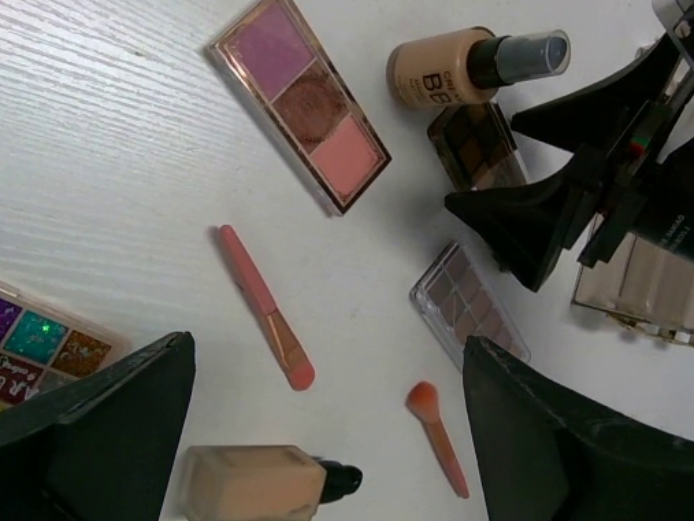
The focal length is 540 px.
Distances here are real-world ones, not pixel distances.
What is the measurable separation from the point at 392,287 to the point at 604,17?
27.7 centimetres

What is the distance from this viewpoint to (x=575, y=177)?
0.768ft

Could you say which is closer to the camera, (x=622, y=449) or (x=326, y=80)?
(x=622, y=449)

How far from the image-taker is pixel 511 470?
10.3 centimetres

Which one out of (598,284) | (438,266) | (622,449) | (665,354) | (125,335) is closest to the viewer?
(622,449)

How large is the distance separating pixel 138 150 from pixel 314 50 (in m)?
0.097

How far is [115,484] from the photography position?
0.099m

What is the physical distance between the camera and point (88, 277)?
226 mm

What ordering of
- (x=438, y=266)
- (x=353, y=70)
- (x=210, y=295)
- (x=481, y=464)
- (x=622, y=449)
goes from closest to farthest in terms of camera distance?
1. (x=622, y=449)
2. (x=481, y=464)
3. (x=210, y=295)
4. (x=353, y=70)
5. (x=438, y=266)

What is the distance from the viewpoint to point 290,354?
0.944 feet

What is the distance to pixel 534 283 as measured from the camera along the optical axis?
11.92 inches

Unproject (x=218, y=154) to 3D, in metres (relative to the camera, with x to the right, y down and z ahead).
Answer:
(-0.060, -0.049, 0.252)

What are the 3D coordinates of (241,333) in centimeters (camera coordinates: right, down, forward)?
(-5.4, 3.7, 27.3)

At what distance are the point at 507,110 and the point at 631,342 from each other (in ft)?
1.000

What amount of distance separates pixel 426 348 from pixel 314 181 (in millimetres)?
142

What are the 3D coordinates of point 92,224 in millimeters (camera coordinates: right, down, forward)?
(-106, -15, 224)

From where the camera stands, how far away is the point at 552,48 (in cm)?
23.5

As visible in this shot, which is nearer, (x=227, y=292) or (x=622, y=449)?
(x=622, y=449)

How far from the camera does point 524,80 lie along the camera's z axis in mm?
252

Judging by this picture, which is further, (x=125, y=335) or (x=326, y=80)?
(x=326, y=80)

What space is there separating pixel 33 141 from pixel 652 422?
652 millimetres

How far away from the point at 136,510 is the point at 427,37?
26.3cm

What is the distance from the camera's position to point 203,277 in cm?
25.7
